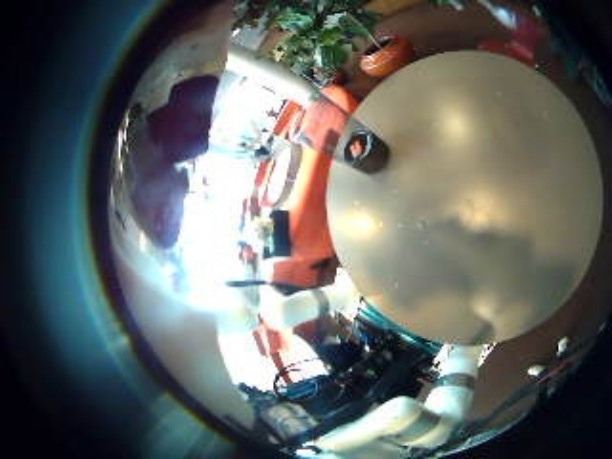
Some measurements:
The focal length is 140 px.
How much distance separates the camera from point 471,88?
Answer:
about 27.3 centimetres
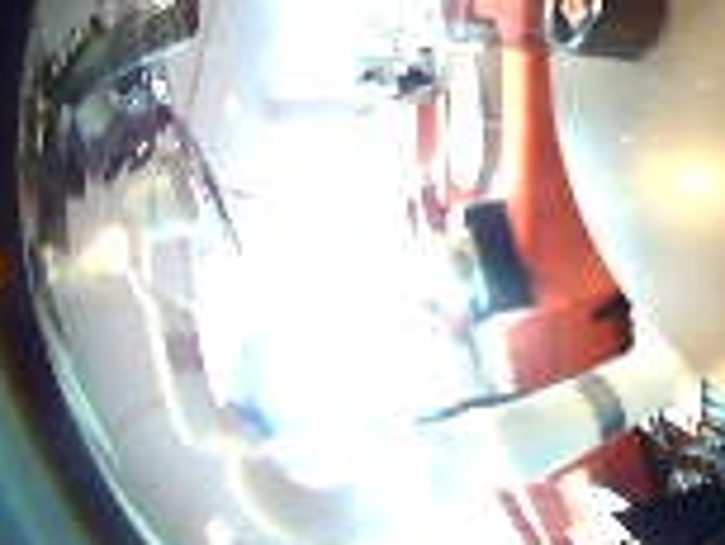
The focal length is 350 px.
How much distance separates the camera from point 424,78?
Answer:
about 422.8 centimetres
